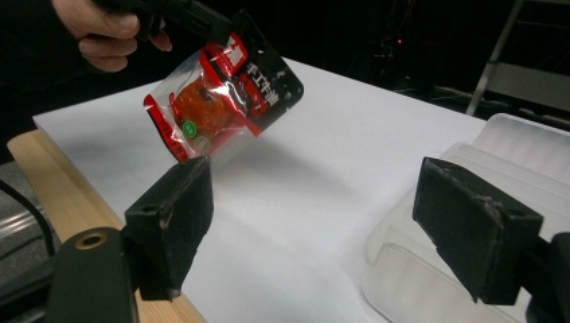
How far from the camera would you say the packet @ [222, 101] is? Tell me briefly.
Depth: 27.7 cm.
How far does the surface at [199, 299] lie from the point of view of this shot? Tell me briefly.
It's about 23.5 cm away.
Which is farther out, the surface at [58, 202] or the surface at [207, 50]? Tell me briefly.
The surface at [58, 202] is the more distant one.
